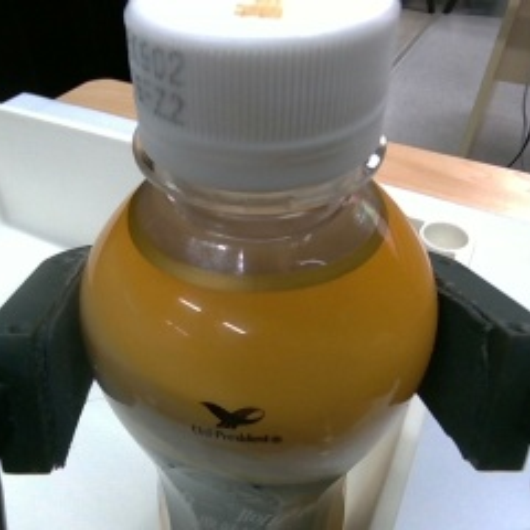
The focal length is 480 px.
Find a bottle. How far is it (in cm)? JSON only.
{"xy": [257, 288], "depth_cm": 6.7}
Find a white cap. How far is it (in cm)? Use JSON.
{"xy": [261, 71], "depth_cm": 5.3}
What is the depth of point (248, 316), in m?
0.066
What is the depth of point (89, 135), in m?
0.241
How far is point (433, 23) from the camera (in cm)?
261.3
